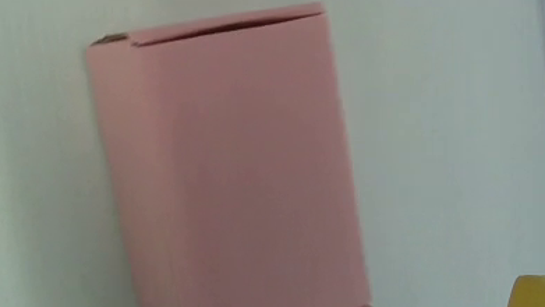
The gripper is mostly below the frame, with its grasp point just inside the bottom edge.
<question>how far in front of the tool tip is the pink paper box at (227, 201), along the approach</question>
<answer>10.1 centimeters</answer>
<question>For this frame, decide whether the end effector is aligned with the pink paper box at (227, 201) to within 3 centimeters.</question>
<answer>no</answer>
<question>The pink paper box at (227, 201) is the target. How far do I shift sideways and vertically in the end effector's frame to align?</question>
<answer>right: 0.1 centimeters, down: 5.4 centimeters</answer>
